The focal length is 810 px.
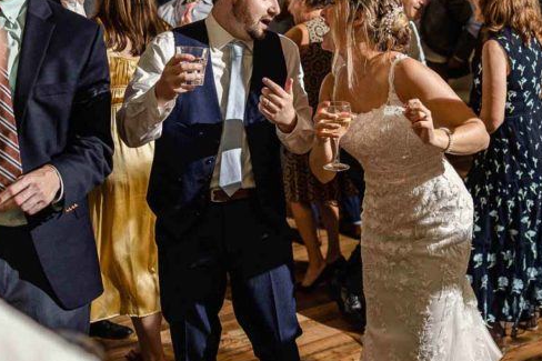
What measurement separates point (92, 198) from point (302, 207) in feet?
4.38

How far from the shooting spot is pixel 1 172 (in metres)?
1.88

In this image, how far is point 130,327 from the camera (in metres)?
4.18

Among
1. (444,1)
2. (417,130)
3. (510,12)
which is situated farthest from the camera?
(444,1)

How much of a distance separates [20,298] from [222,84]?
0.88 meters

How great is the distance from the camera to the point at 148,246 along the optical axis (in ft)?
12.1

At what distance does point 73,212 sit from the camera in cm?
212

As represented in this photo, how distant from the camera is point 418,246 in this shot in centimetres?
264

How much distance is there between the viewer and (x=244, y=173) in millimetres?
2515

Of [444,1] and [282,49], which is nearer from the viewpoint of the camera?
[282,49]

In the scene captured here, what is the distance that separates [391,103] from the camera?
2644mm

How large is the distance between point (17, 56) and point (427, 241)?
1.39 metres

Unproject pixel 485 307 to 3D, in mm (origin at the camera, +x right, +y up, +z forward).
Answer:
(985, -575, 3744)

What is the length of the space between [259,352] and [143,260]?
113 centimetres

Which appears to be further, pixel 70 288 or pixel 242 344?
pixel 242 344

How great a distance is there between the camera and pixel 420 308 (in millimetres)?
2627

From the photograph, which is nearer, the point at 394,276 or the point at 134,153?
the point at 394,276

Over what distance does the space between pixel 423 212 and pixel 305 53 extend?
1.97m

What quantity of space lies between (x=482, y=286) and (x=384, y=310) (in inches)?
47.8

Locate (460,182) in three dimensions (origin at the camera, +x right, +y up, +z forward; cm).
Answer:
(63, -1, 269)

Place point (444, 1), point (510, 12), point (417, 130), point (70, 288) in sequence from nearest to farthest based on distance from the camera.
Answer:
point (70, 288), point (417, 130), point (510, 12), point (444, 1)

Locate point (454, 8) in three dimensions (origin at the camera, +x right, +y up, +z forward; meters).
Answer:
(1.17, 1.10, 5.05)

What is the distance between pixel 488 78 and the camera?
332 cm
